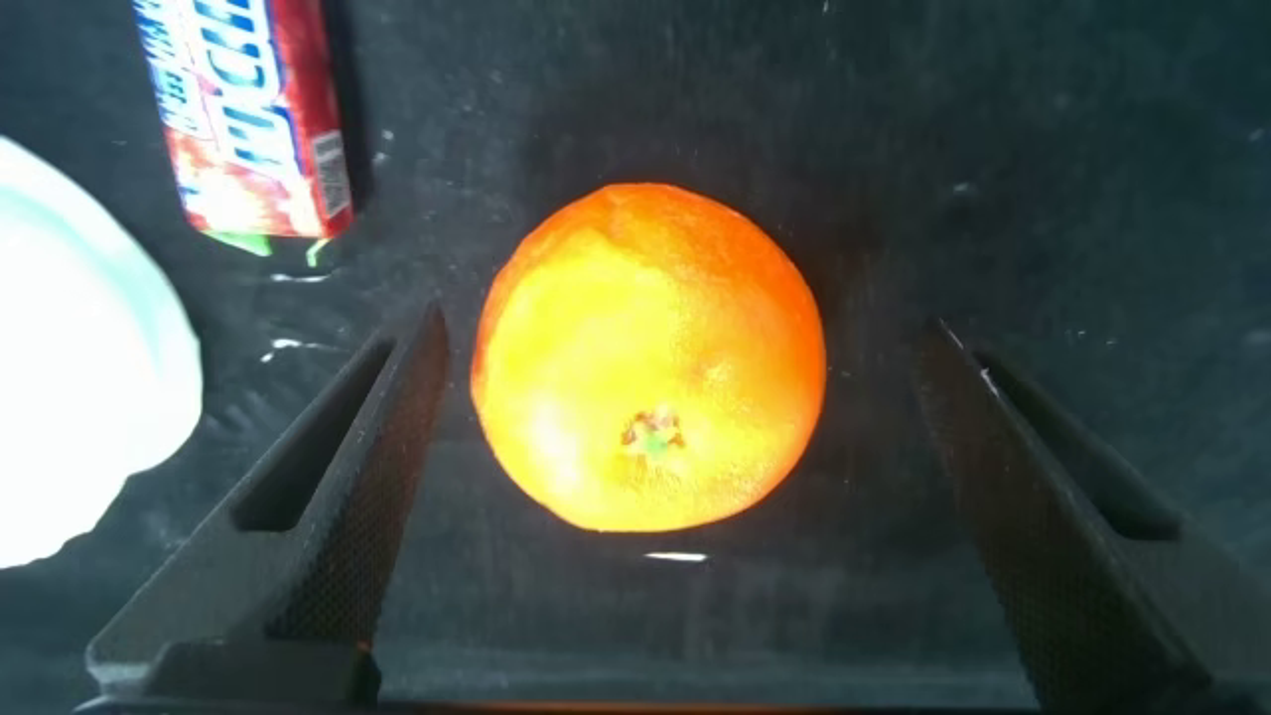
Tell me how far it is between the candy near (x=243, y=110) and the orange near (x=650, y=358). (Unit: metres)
0.090
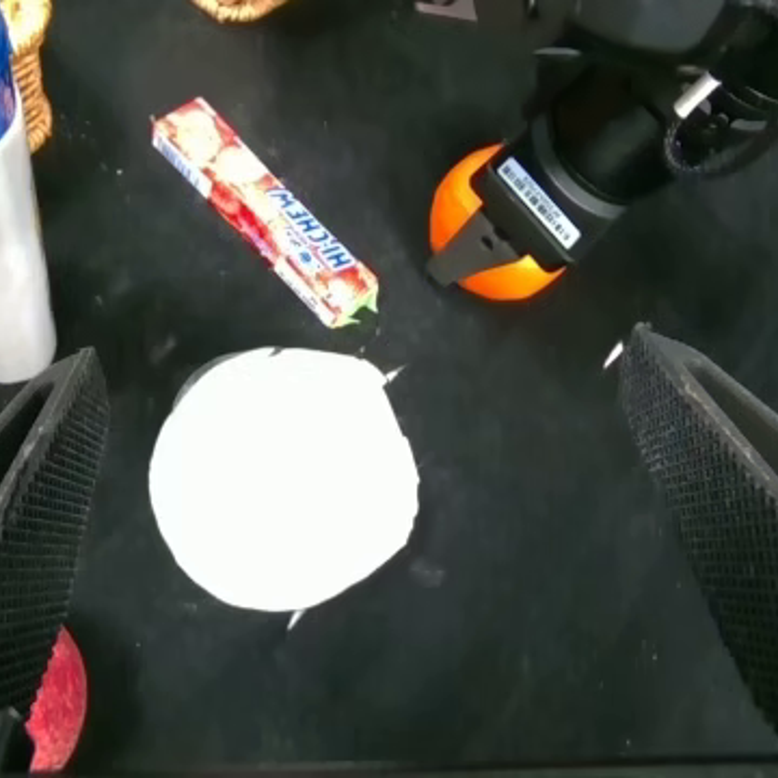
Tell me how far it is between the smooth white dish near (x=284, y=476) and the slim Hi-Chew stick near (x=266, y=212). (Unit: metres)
0.125
